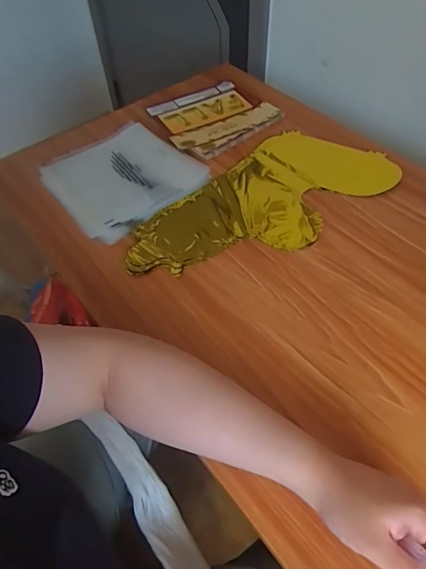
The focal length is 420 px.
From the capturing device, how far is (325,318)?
0.519 meters

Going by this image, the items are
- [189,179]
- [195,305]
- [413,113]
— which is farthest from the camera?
[413,113]

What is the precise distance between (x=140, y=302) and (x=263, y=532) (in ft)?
0.964

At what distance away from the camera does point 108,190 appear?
0.676 metres

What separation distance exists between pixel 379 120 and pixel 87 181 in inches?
32.32

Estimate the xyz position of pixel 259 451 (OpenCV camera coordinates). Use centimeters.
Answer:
(4.2, 15.2, 38.4)

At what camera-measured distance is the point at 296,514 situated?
1.286 feet

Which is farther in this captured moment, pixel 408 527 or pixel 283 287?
pixel 283 287

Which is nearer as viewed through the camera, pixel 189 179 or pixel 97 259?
pixel 97 259

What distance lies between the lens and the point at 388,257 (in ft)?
1.928

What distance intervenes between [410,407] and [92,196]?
0.531 metres

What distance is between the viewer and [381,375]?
0.478 m

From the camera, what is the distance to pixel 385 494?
344 mm

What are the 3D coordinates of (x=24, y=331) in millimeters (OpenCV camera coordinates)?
(-169, 42, 376)

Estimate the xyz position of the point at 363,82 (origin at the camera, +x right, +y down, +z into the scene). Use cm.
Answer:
(35.8, -48.1, 100.3)

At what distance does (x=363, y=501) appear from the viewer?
34.2cm

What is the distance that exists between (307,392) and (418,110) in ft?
3.120

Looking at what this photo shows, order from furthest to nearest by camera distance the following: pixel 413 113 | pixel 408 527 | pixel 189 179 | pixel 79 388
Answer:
pixel 413 113
pixel 189 179
pixel 79 388
pixel 408 527

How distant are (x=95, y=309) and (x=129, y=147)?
1.009 ft

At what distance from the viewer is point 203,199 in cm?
66.1

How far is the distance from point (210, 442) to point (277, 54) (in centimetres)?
86.1

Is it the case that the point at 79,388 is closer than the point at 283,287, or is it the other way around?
the point at 79,388

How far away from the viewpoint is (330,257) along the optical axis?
0.585 metres
